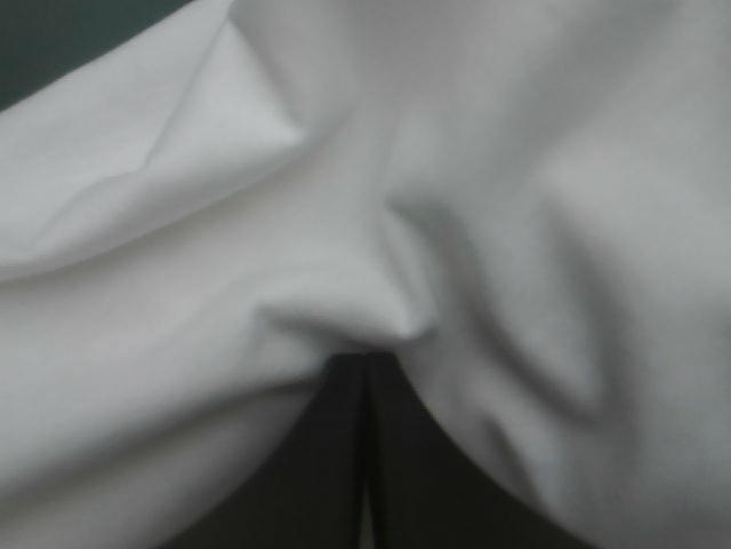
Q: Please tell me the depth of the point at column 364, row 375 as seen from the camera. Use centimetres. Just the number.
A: 10.4
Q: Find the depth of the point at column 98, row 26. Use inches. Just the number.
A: 4.7
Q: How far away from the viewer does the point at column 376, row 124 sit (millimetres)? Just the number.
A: 116
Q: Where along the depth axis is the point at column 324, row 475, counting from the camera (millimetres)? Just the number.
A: 74
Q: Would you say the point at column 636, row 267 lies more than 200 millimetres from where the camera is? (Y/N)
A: N
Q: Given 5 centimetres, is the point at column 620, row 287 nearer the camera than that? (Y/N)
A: N
